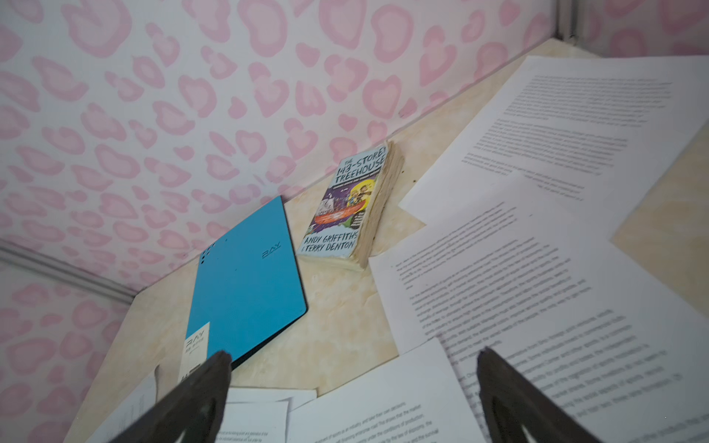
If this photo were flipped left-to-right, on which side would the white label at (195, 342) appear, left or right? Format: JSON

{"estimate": "right"}

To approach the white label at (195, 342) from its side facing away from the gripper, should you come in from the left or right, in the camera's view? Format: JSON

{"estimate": "left"}

